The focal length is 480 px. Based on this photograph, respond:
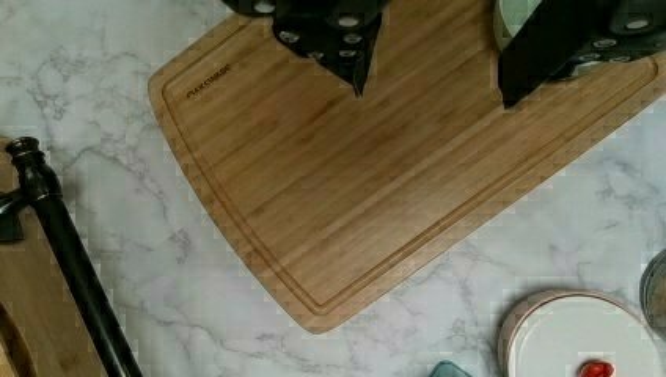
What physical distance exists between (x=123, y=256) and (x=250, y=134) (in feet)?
0.564

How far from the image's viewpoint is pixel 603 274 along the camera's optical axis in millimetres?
429

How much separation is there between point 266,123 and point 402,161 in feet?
0.437

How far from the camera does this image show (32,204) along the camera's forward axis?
38.7cm

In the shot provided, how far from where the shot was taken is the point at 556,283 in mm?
431

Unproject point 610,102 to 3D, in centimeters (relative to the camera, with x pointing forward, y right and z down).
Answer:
(43.7, 24.3, -7.3)

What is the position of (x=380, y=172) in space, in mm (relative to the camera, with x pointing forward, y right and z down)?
(444, 37, -11)

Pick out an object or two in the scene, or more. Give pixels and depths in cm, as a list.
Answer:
- handle (71,259): 37.8 cm

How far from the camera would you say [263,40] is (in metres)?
0.468

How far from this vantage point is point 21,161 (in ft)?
1.278

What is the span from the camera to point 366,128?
1.475 ft

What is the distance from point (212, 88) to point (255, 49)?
5.6 cm

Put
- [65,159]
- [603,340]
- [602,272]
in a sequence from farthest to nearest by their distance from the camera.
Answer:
[65,159] > [602,272] > [603,340]

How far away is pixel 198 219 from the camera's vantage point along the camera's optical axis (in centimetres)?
46.6

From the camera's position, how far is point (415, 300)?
44.0cm

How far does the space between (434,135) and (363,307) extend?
16.8cm

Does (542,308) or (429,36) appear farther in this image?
(429,36)

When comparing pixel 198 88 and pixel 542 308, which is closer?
pixel 542 308
